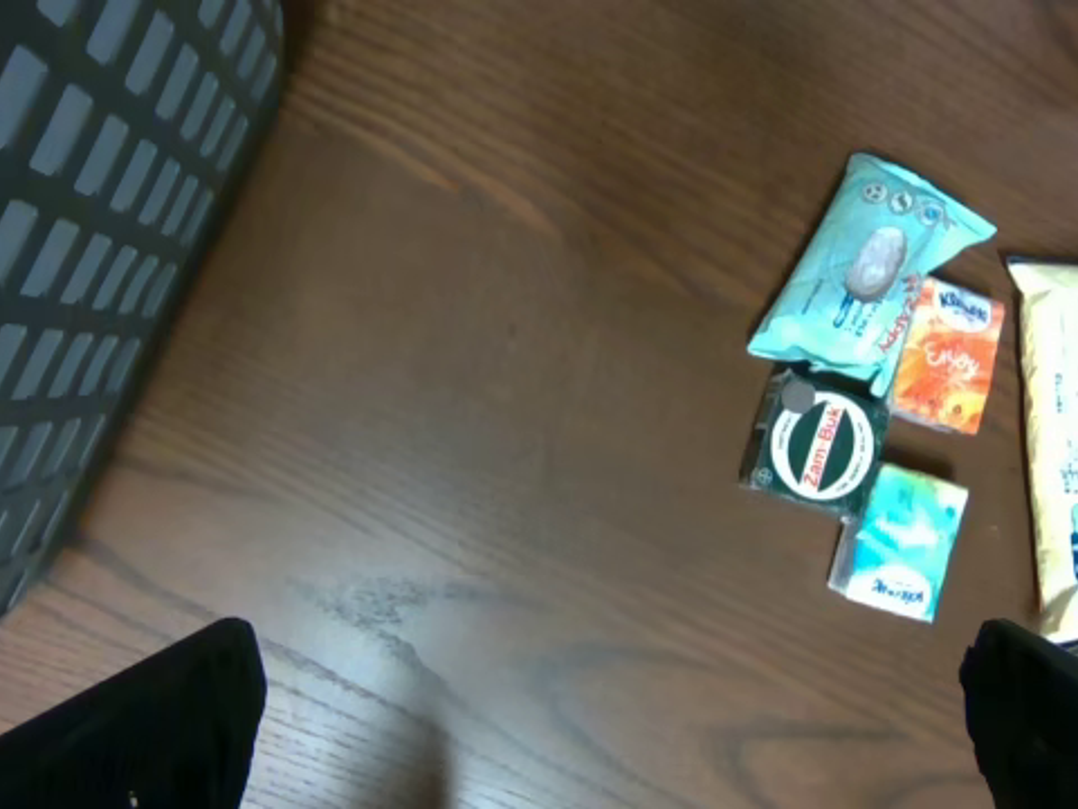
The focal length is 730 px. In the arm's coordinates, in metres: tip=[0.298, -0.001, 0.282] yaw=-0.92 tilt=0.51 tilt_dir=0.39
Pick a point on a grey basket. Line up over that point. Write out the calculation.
Grey basket: pixel (79, 111)
Going straight down, the gripper lands at: (525, 488)
Error right in the picture ≈ -0.136 m
Error up in the picture ≈ 0.121 m
Picture right, in the arm's axes = (cos(yaw), sin(yaw)) = (cos(-0.92), sin(-0.92)) = (0.606, -0.796)
Picture up, in the arm's axes = (-sin(yaw), cos(yaw)) = (0.796, 0.606)
Move = error right × picture right + error up × picture up = -0.136 × (0.606, -0.796) + 0.121 × (0.796, 0.606) = (0.014, 0.182) m
Goal = tip + move = (0.298, -0.001) + (0.014, 0.182) = (0.312, 0.181) m
Distance to move = √(0.014² + 0.182²) = 0.183 m
Lined up before moving (within 0.02 m)? 0.183 ≥ 0.02, so no
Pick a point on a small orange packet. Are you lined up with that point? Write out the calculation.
Small orange packet: pixel (953, 338)
Going straight down, the gripper lands at: (525, 488)
Error right in the picture ≈ 0.219 m
Error up in the picture ≈ 0.082 m
Picture right, in the arm's axes = (cos(yaw), sin(yaw)) = (cos(-0.92), sin(-0.92)) = (0.606, -0.796)
Picture up, in the arm's axes = (-sin(yaw), cos(yaw)) = (0.796, 0.606)
Move = error right × picture right + error up × picture up = 0.219 × (0.606, -0.796) + 0.082 × (0.796, 0.606) = (0.198, -0.125) m
Goal = tip + move = (0.298, -0.001) + (0.198, -0.125) = (0.496, -0.126) m
Distance to move = √(0.198² + (-0.125)²) = 0.234 m
Lined up (within 0.02 m)? 0.234 ≥ 0.02, so no
